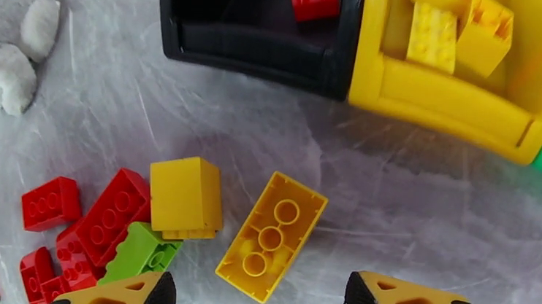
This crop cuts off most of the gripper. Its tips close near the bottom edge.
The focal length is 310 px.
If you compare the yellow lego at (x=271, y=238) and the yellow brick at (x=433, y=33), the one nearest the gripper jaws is the yellow lego.
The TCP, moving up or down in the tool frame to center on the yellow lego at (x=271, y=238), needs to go 3.3cm down.
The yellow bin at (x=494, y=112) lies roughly 13.5cm from the fingertips.
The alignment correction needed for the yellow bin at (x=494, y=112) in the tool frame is 11.8cm right and 4.0cm up.
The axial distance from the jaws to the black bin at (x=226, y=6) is 18.8cm.
